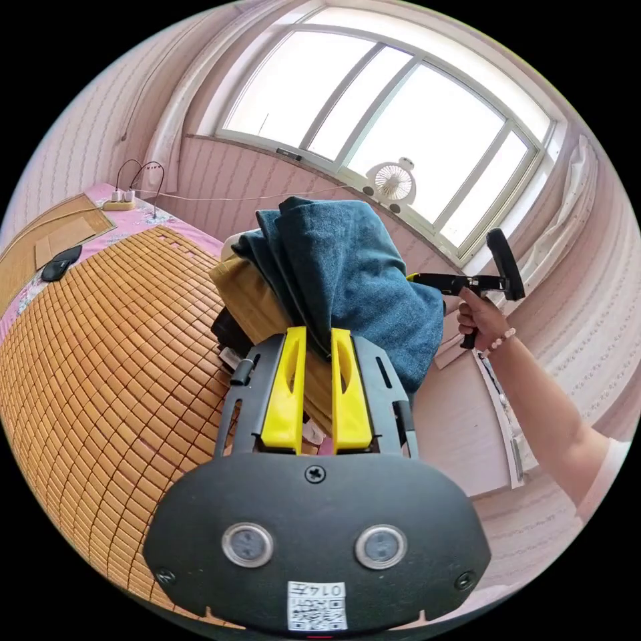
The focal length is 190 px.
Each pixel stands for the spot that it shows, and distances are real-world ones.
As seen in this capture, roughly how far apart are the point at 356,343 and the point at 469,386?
99.9 centimetres

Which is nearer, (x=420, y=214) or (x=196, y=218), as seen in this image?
(x=420, y=214)

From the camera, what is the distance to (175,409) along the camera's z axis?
21.0 cm

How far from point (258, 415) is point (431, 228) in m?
1.269

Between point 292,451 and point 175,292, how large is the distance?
443 mm

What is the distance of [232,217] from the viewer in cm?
109.5

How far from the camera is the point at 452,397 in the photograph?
0.813 metres

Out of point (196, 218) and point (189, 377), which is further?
point (196, 218)

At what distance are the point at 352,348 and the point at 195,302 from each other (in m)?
0.391

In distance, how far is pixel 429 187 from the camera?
2.674ft

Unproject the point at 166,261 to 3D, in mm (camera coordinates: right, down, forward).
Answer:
(-420, -175, 382)

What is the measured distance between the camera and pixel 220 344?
0.316 m

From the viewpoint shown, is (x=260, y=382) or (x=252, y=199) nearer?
(x=260, y=382)

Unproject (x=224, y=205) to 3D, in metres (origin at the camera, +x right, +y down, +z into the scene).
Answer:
(-0.694, -0.853, 1.055)

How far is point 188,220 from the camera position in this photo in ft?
3.756

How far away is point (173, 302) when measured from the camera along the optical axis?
1.062ft

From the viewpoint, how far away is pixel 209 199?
3.421 feet

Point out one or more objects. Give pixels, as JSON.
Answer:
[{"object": "bed", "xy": [100, 347]}]
